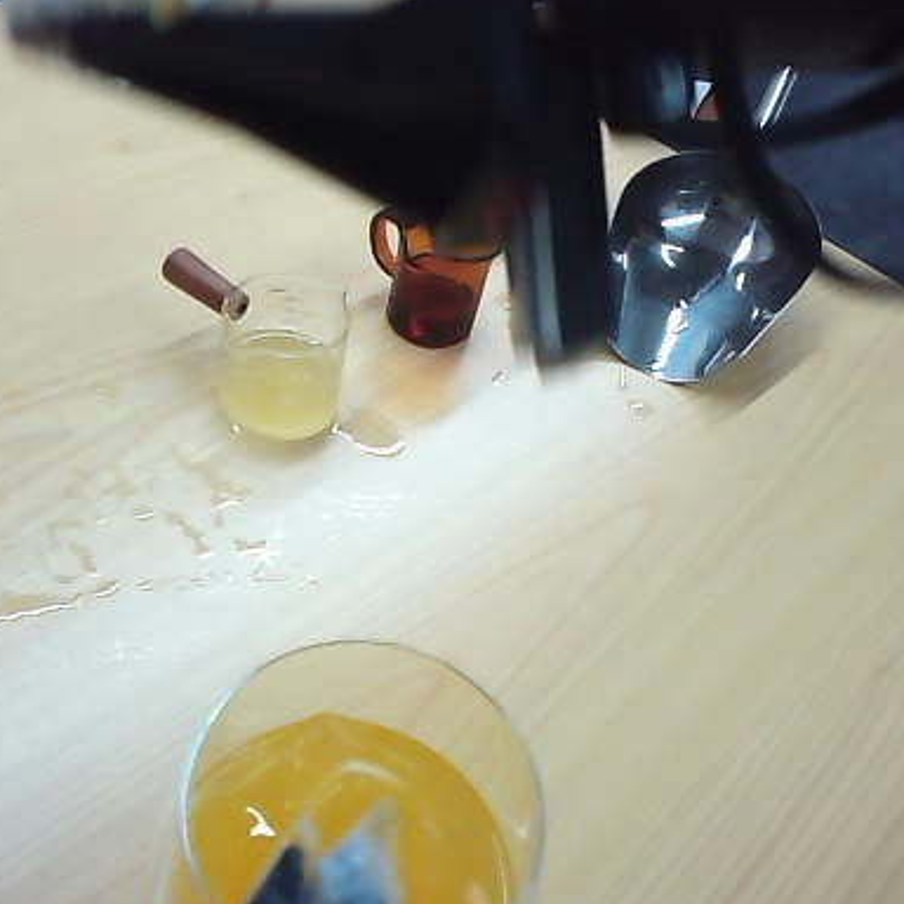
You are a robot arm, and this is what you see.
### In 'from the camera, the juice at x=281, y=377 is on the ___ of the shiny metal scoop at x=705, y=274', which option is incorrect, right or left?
right

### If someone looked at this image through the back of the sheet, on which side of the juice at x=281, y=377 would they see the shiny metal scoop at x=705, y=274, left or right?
left

